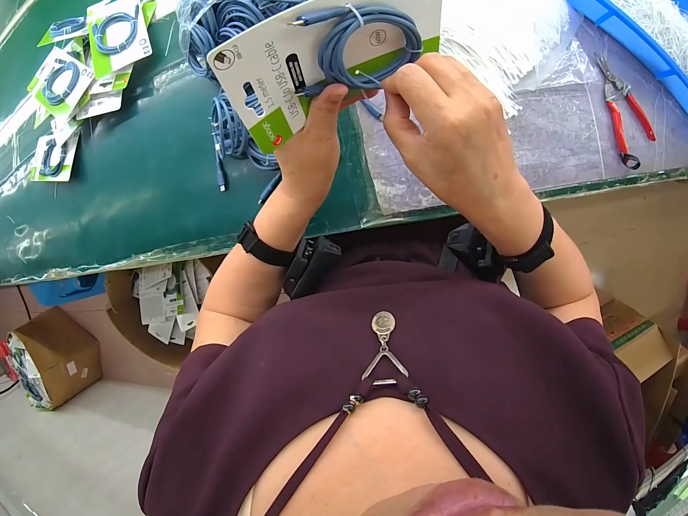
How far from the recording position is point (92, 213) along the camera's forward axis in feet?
1.446

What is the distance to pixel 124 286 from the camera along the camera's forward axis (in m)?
0.905

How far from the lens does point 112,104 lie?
358 mm

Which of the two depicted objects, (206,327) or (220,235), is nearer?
(206,327)

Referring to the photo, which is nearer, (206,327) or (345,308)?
(345,308)

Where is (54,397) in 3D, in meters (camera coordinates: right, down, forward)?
(-1.539, 0.812, 1.044)

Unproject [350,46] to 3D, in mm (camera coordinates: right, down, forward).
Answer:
(6, -150, 190)

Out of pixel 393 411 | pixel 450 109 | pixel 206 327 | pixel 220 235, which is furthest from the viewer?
pixel 220 235

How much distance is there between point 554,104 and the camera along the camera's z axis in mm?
313

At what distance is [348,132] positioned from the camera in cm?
36.4

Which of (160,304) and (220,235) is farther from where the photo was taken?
(160,304)

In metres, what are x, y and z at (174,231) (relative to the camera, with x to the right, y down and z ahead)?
(-0.253, -0.037, 0.427)

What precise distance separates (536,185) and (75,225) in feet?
2.548

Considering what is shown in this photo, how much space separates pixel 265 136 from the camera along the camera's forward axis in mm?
214

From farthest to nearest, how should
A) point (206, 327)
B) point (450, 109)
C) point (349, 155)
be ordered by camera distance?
point (349, 155)
point (206, 327)
point (450, 109)

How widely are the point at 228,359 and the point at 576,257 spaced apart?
0.329 metres

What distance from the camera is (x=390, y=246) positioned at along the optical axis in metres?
0.403

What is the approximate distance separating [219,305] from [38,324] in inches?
74.67

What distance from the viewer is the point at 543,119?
0.321 metres

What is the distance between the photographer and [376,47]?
19.9 centimetres

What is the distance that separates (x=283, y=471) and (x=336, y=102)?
254 mm

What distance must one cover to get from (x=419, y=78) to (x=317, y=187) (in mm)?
131

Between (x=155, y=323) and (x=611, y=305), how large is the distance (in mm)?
1786
